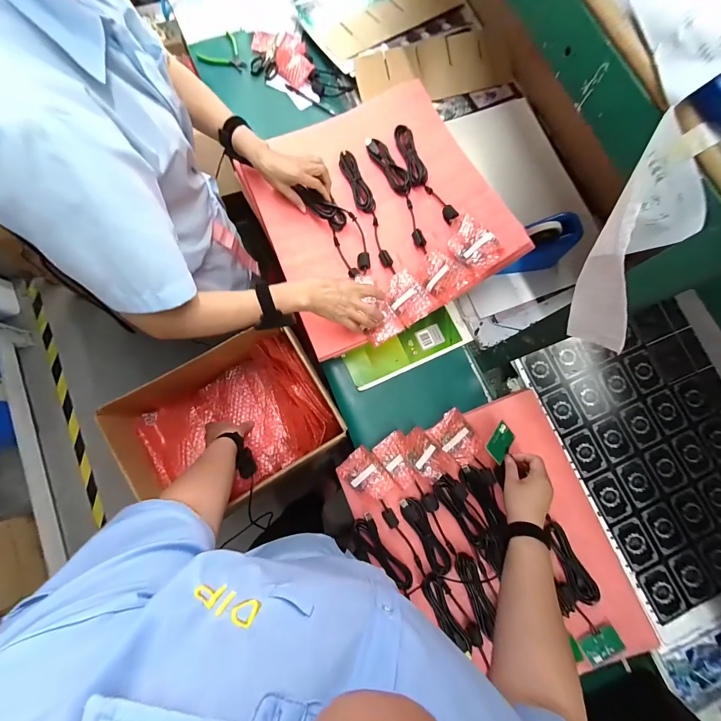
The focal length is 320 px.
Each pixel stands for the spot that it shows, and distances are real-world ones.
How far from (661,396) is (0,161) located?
107.0 cm

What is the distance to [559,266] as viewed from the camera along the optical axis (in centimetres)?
70.2

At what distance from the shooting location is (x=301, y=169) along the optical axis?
61.2 centimetres

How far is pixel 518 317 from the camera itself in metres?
0.714

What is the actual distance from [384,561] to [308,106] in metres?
1.059

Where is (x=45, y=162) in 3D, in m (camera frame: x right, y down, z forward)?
(-0.280, -0.176, 0.285)

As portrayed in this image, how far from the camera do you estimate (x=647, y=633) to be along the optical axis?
603 mm

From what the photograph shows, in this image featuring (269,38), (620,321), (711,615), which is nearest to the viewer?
(620,321)

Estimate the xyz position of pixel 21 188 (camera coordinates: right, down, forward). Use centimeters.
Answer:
(-31.2, -15.8, 29.5)

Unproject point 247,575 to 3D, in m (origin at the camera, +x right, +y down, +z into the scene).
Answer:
(-0.093, 0.176, 0.263)

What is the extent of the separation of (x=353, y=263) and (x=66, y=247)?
43.8 centimetres

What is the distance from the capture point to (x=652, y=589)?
0.621m

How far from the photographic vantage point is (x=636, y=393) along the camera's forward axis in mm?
682

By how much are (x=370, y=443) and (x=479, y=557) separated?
29.1 cm

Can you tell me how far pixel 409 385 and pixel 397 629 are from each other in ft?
1.529

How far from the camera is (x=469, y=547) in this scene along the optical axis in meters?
0.612

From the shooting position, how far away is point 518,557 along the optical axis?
462 millimetres

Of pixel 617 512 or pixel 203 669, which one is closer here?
pixel 203 669

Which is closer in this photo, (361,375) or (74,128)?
(74,128)

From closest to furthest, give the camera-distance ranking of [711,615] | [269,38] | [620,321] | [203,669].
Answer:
[203,669]
[620,321]
[711,615]
[269,38]

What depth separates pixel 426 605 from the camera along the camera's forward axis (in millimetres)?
590

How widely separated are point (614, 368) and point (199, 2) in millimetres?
1384
